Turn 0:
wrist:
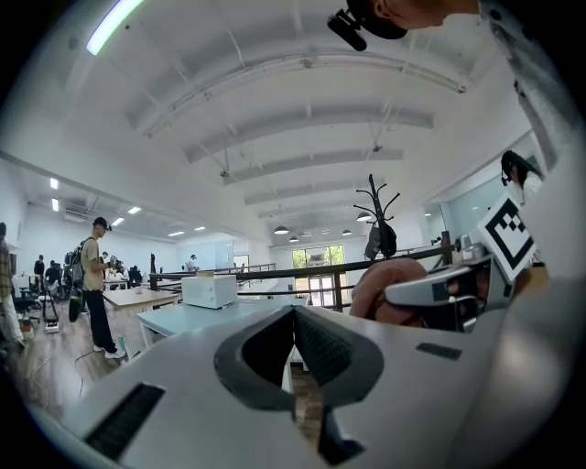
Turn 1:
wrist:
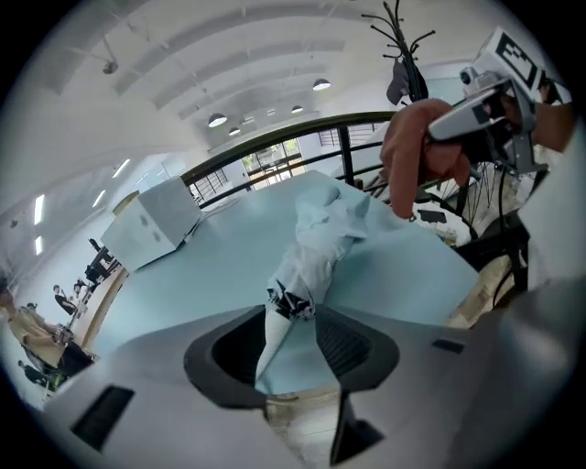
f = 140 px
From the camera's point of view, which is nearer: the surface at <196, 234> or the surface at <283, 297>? the surface at <283, 297>
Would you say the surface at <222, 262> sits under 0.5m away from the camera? yep
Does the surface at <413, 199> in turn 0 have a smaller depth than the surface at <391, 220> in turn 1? nope
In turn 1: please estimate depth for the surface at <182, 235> 0.48m
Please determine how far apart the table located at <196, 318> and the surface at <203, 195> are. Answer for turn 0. 3.57m
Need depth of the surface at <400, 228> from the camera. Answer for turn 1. 0.23m
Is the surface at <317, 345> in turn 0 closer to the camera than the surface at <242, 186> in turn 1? yep
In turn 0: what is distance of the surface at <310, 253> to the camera 6.24m
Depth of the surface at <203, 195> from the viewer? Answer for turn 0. 3.36m
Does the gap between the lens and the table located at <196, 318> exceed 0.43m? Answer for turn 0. yep
